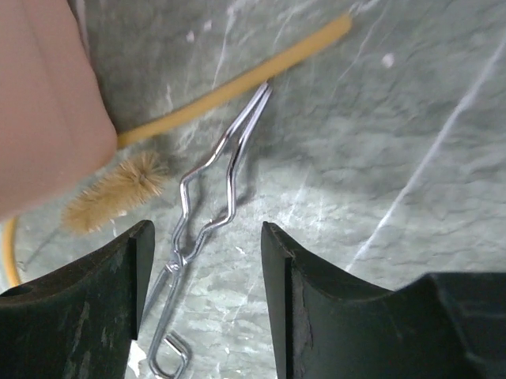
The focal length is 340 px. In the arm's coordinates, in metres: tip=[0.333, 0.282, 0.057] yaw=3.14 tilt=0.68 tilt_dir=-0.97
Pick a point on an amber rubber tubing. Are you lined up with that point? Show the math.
Amber rubber tubing: at (322, 39)
Spot straight below the gripper: (246, 196)
Gap right in the picture ≈ 0.034 m
Gap up in the picture ≈ 0.079 m
Picture right, in the arm's axes = (cos(yaw), sin(yaw)) = (cos(3.14), sin(3.14)) = (-1.000, 0.002)
Picture up, in the arm's axes = (-sin(yaw), cos(yaw)) = (-0.002, -1.000)
Move = gap right × picture right + gap up × picture up = 0.034 × (-1.000, 0.002) + 0.079 × (-0.002, -1.000) = (-0.034, -0.079) m
New position = tip + move = (0.333, 0.282) + (-0.034, -0.079) = (0.299, 0.203) m
Distance to move = √((-0.034)² + (-0.079)²) = 0.086 m
Lined up (within 0.02 m)? 0.086 ≥ 0.02, so no
